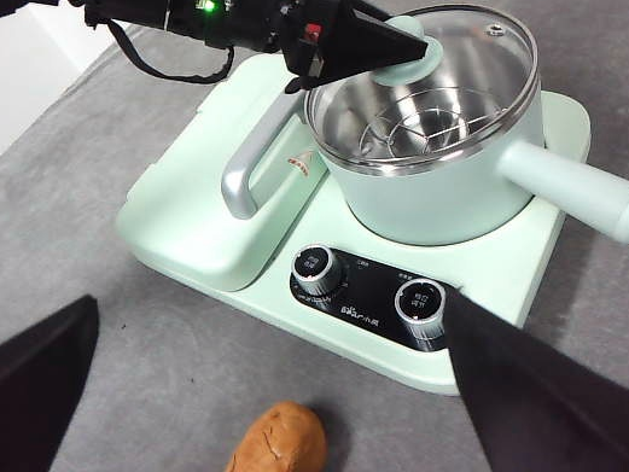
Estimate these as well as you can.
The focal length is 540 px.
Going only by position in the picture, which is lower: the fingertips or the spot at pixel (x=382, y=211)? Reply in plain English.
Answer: In the picture, the fingertips appear lower than the spot at pixel (x=382, y=211).
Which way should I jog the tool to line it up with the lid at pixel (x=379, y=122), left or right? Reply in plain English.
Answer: Hmm, right.
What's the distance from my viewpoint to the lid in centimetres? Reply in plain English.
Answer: I'd say 38.3 centimeters.
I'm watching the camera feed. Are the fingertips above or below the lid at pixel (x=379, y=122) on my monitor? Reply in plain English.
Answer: The fingertips appear below the lid at pixel (x=379, y=122) in the shot.
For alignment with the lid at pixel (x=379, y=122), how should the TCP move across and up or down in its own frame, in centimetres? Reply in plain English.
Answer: Move 7.6 centimeters to the right and 2.8 centimeters down.
